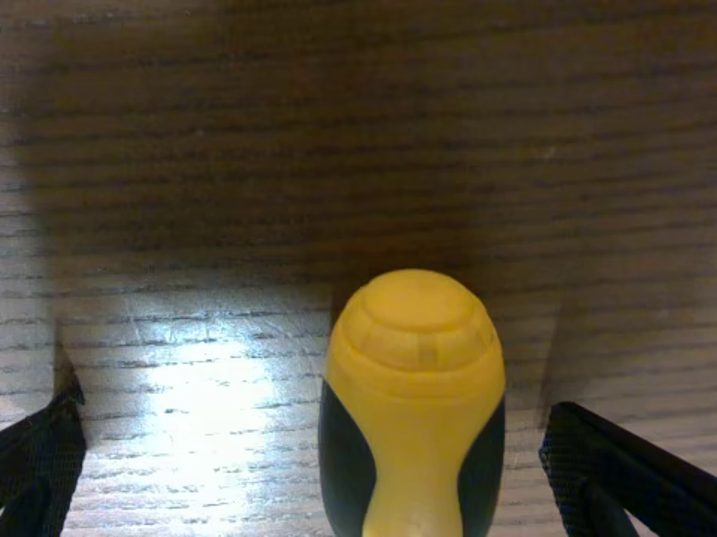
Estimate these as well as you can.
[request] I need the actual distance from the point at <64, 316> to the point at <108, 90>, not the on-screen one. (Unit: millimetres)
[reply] ~41 millimetres.
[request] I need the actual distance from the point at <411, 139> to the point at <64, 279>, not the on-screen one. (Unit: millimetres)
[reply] ~64 millimetres.
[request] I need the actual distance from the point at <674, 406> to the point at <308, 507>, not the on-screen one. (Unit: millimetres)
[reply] ~79 millimetres.
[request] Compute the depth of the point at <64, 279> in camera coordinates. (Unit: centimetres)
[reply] ~8 centimetres.
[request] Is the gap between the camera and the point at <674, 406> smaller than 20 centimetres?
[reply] Yes.
